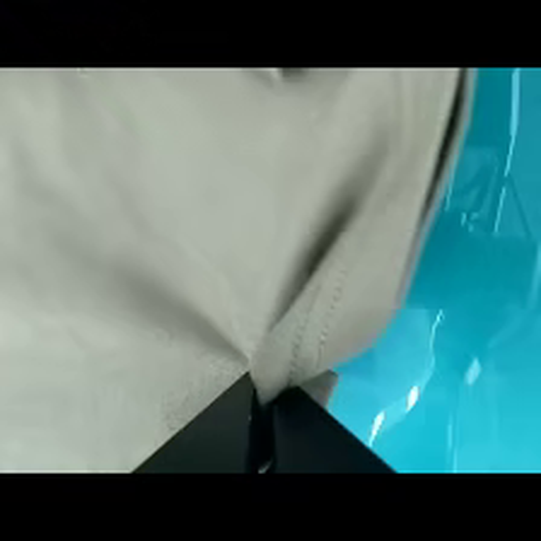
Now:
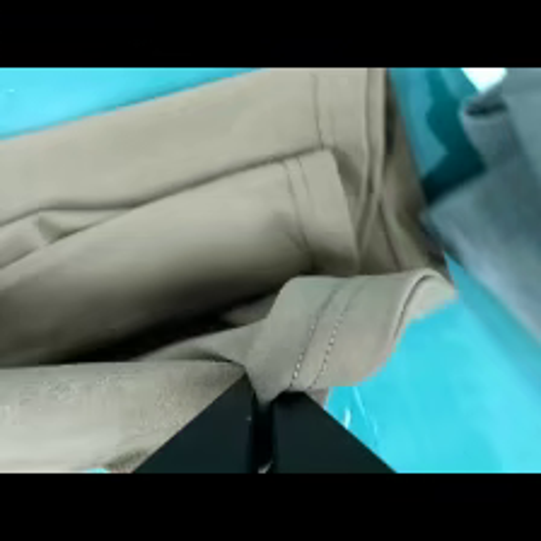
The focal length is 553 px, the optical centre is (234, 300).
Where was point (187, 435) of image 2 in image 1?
on the gripper
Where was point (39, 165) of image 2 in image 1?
out of view
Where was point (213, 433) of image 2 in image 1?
on the gripper
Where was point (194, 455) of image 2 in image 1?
on the gripper
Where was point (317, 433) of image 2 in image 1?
on the gripper
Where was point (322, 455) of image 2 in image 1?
on the gripper
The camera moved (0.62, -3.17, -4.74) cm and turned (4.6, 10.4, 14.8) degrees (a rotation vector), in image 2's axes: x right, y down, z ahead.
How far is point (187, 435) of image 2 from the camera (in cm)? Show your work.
Match in image 1: it moves with the camera, so can't triangulate
Depth ≈ 14.3 cm
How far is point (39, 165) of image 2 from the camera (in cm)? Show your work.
Match in image 1: out of view, so can't triangulate
Depth ≈ 22.3 cm
